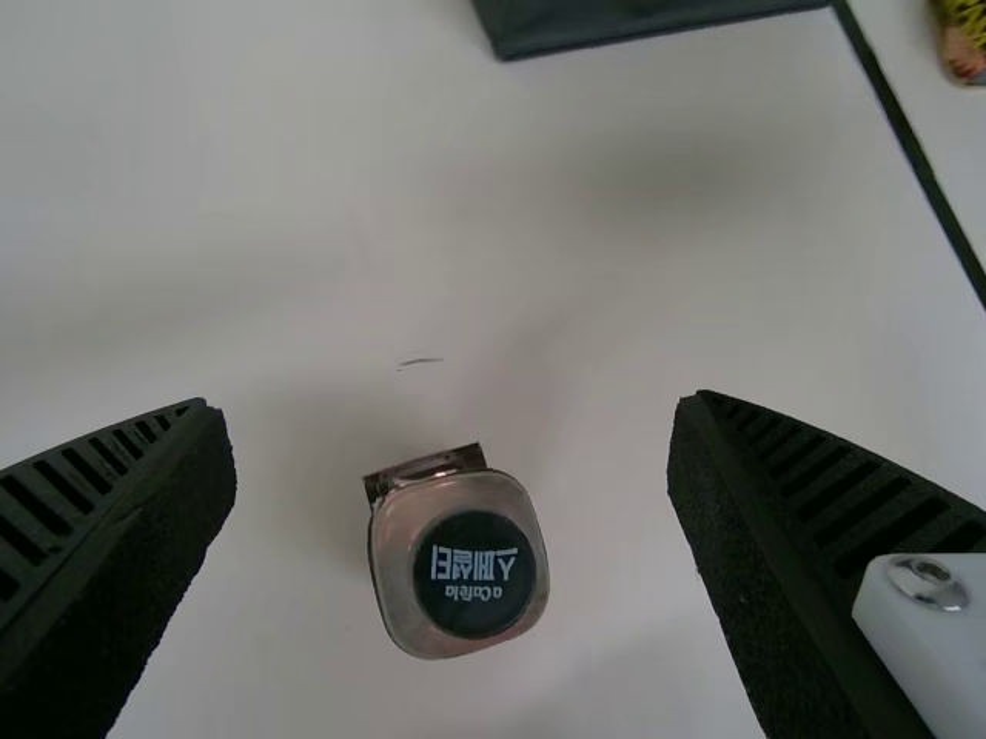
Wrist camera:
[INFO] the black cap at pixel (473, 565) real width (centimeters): 3.6
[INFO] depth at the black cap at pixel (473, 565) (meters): 0.179
